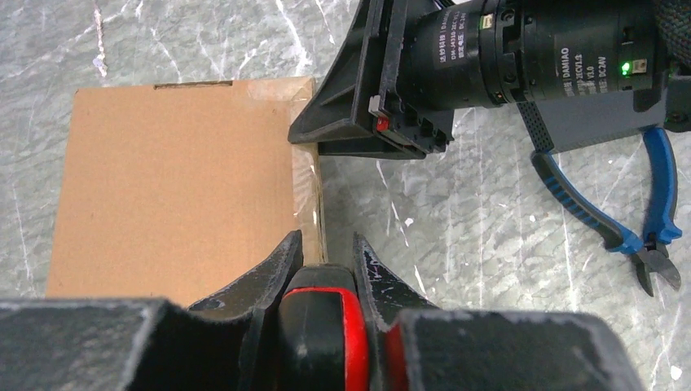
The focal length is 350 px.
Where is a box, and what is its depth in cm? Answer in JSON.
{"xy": [191, 183], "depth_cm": 24.7}
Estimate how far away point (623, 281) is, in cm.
30.0
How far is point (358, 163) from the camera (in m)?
0.323
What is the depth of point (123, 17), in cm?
35.9
